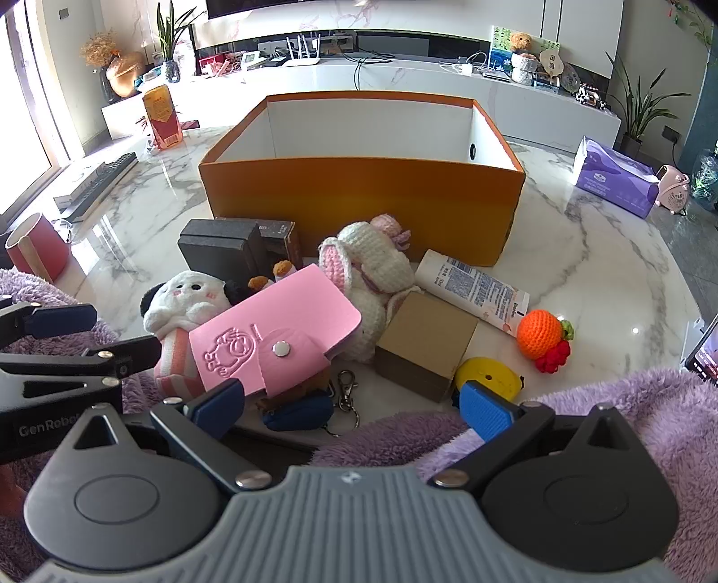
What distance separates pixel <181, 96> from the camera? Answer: I'd estimate 1624 millimetres.
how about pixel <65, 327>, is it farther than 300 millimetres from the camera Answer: no
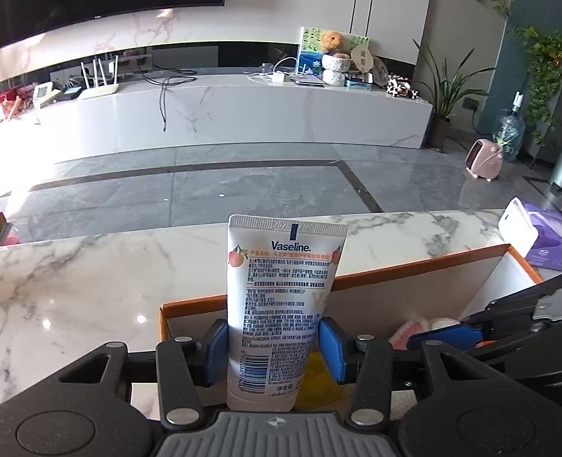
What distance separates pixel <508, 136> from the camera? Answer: I'd estimate 1897 millimetres.
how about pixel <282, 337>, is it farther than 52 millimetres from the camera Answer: yes
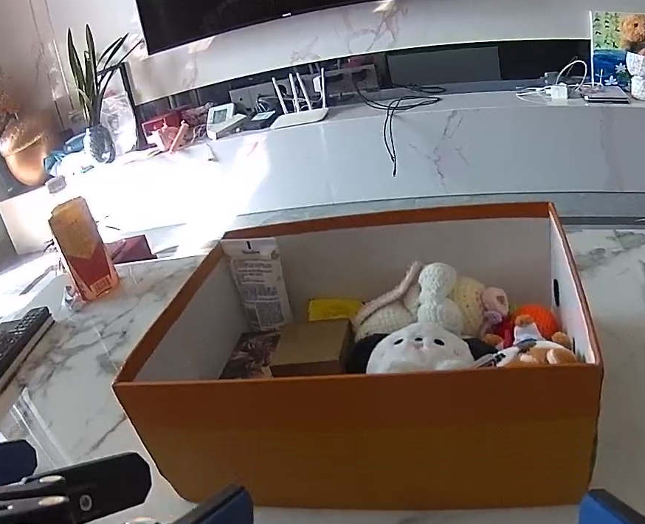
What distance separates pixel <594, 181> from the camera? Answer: I'd estimate 1654 millimetres.
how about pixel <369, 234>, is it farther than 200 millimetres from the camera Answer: yes
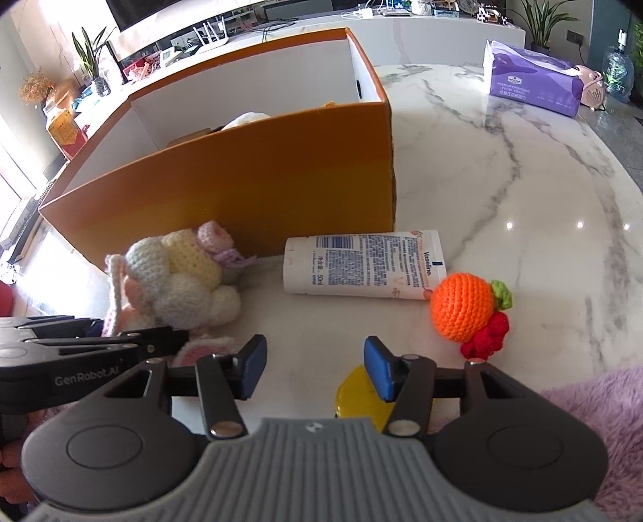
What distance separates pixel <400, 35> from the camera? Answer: I'd estimate 1177 millimetres.
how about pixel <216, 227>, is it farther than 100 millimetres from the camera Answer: yes
